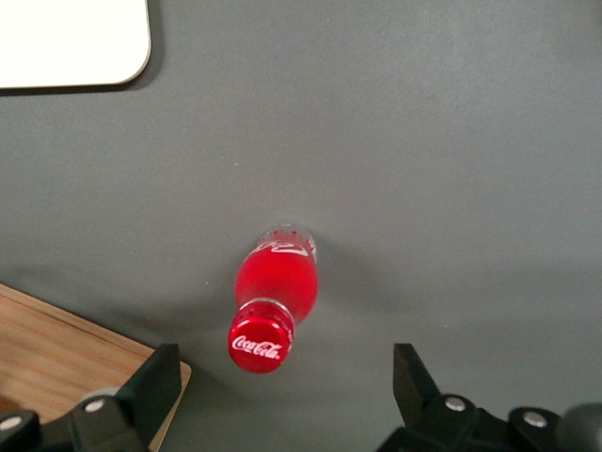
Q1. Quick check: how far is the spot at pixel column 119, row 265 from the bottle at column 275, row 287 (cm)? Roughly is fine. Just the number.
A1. 22

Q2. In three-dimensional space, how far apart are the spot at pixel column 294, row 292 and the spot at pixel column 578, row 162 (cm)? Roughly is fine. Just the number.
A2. 30

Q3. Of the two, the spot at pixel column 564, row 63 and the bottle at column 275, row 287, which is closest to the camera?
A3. bottle at column 275, row 287

